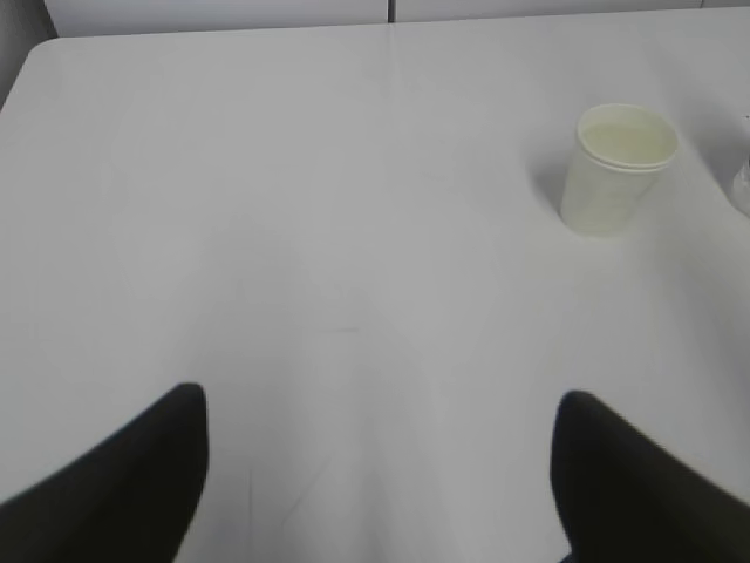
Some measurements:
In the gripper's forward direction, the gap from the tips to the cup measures 30.9 cm.
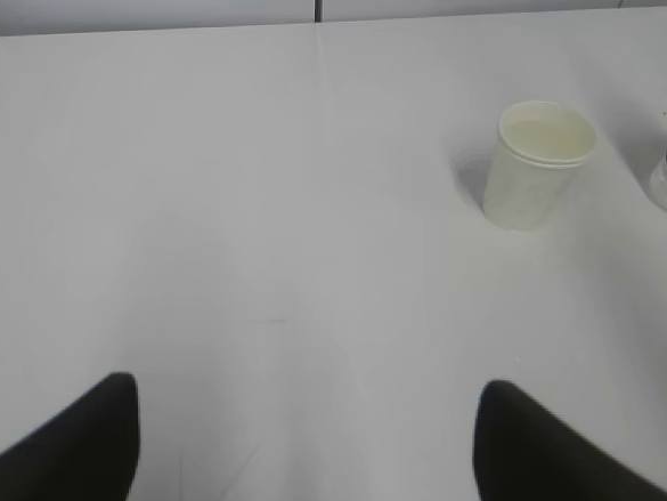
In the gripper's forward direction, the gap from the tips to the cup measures 30.8 cm.
